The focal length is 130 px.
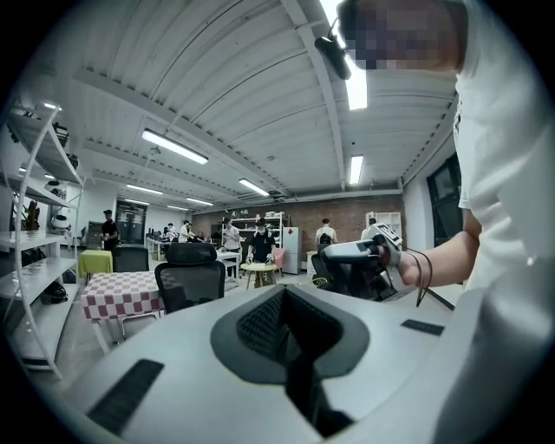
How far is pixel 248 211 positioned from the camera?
17.699 feet

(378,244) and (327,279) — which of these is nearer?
(378,244)

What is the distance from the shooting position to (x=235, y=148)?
93.40 inches

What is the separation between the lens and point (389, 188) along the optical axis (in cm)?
333.1

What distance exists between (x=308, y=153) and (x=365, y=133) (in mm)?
1156

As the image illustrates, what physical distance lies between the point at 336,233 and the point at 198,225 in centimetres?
588.2

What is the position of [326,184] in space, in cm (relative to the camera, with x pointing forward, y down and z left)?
(400.1, -119.3, -149.3)

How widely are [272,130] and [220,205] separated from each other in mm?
4227

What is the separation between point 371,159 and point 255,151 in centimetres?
254.8

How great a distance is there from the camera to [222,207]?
5215 millimetres

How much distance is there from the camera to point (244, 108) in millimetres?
1461

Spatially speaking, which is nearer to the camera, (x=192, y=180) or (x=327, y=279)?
(x=327, y=279)

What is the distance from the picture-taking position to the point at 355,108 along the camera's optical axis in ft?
3.316

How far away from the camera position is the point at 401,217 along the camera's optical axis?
306.2cm

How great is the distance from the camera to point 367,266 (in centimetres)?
20.5

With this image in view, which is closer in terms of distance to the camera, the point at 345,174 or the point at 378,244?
the point at 378,244

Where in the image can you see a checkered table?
(121, 295)

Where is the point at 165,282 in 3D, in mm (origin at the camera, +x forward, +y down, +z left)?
(679, 422, 791)
